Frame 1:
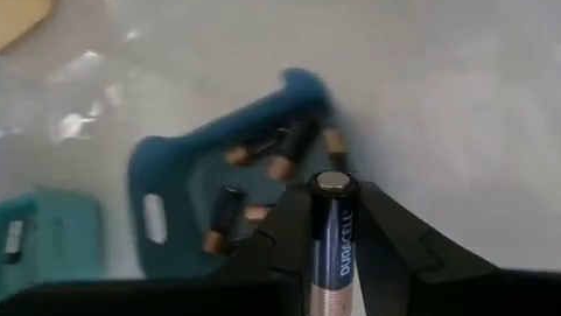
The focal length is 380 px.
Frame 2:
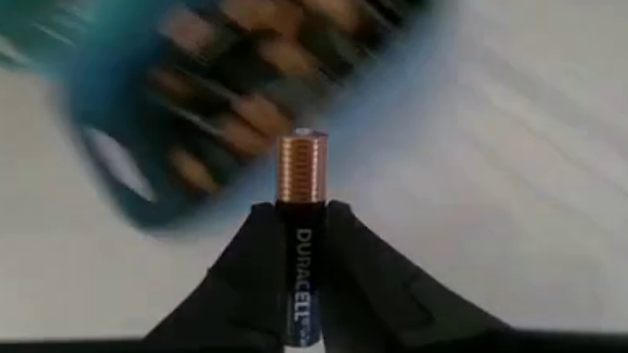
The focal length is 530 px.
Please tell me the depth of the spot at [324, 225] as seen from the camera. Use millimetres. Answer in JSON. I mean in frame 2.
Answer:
{"value_mm": 93}
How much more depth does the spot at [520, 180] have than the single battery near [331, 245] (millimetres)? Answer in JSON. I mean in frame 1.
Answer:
{"value_mm": 106}
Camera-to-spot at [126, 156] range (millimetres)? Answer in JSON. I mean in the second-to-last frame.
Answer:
{"value_mm": 351}
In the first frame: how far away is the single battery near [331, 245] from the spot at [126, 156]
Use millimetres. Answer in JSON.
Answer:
{"value_mm": 296}
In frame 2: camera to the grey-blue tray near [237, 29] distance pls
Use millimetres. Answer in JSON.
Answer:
{"value_mm": 239}
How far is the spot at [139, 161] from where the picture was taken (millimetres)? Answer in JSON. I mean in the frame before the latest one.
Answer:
{"value_mm": 261}
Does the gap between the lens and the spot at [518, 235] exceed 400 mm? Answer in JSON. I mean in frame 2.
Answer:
{"value": false}
